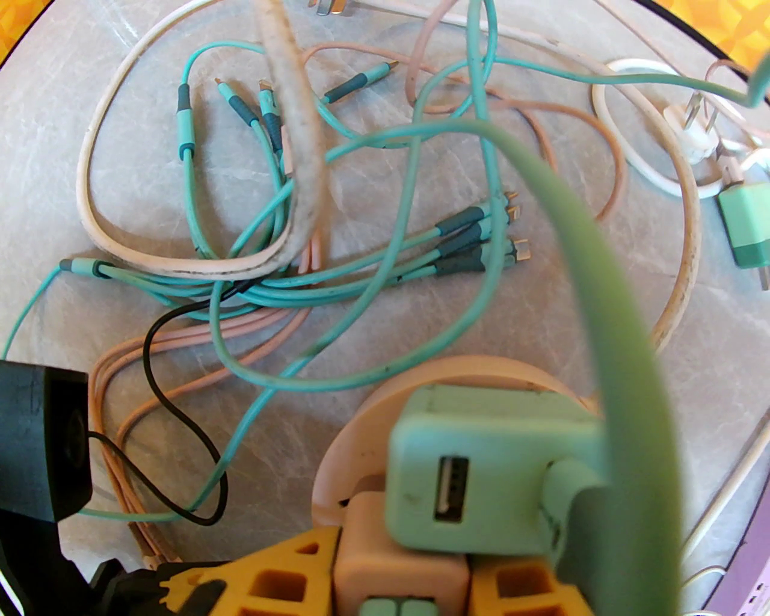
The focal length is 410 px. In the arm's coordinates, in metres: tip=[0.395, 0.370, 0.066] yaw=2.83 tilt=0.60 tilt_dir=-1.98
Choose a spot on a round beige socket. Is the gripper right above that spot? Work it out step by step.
Round beige socket: pixel (354, 465)
Where the gripper would land: (396, 531)
Error right in the picture ≈ -0.009 m
Error up in the picture ≈ 0.013 m
Picture right, in the arm's axes = (cos(yaw), sin(yaw)) = (cos(2.83), sin(2.83)) = (-0.952, 0.307)
Picture up, in the arm's axes = (-sin(yaw), cos(yaw)) = (-0.307, -0.952)
Move = error right × picture right + error up × picture up = -0.009 × (-0.952, 0.307) + 0.013 × (-0.307, -0.952) = (0.005, -0.015) m
New position = tip + move = (0.395, 0.370) + (0.005, -0.015) = (0.400, 0.355) m
Length of the move = √(0.005² + (-0.015)²) = 0.016 m
Lined up (within 0.02 m)? 0.016 < 0.02, so yes
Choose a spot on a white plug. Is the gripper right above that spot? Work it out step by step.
White plug: pixel (699, 144)
Where the gripper would land: (396, 531)
Error right in the picture ≈ 0.156 m
Error up in the picture ≈ 0.143 m
Picture right, in the arm's axes = (cos(yaw), sin(yaw)) = (cos(2.83), sin(2.83)) = (-0.952, 0.307)
Picture up, in the arm's axes = (-sin(yaw), cos(yaw)) = (-0.307, -0.952)
Move = error right × picture right + error up × picture up = 0.156 × (-0.952, 0.307) + 0.143 × (-0.307, -0.952) = (-0.192, -0.088) m
New position = tip + move = (0.395, 0.370) + (-0.192, -0.088) = (0.203, 0.282) m
Length of the move = √((-0.192)² + (-0.088)²) = 0.211 m
Lined up (within 0.02 m)? 0.211 ≥ 0.02, so no
